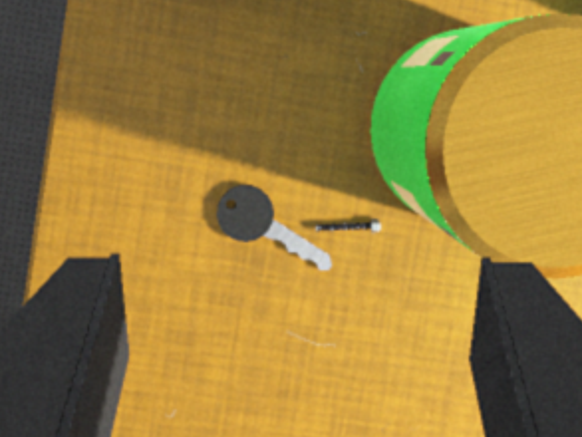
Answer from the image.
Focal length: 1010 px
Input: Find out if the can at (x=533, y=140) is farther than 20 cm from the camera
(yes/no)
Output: yes
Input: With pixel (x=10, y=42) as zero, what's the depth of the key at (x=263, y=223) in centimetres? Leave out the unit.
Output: -88.2
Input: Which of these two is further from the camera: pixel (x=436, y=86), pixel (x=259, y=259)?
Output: pixel (x=259, y=259)
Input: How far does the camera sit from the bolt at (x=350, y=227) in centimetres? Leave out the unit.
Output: 38.4
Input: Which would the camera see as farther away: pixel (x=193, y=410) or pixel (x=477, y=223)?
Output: pixel (x=193, y=410)
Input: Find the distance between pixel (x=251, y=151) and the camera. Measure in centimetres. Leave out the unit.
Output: 38.0
